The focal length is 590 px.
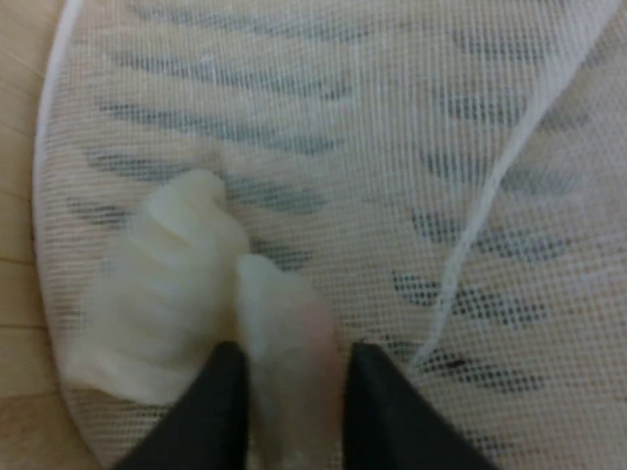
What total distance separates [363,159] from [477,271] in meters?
0.033

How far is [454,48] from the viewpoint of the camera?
127 mm

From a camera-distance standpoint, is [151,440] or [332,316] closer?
[151,440]

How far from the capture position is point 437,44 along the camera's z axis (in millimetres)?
128

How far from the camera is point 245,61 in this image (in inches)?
5.41

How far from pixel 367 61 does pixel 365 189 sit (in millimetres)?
29

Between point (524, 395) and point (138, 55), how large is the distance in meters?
0.115

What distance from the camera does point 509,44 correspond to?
12.5cm

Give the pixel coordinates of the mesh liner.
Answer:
(452,164)

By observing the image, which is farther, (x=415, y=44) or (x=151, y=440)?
(x=415, y=44)

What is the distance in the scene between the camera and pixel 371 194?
0.409ft

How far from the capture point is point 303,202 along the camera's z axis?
12.7cm

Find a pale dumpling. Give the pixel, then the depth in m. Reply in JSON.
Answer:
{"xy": [283, 307], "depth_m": 0.116}

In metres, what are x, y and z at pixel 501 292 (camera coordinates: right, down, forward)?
(0.036, 0.011, 0.117)

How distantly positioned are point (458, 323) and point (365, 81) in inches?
2.18

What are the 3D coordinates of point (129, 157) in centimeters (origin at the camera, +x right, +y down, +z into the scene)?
(-4.3, -1.8, 13.6)

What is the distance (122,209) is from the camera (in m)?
0.133

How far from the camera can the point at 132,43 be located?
144 millimetres
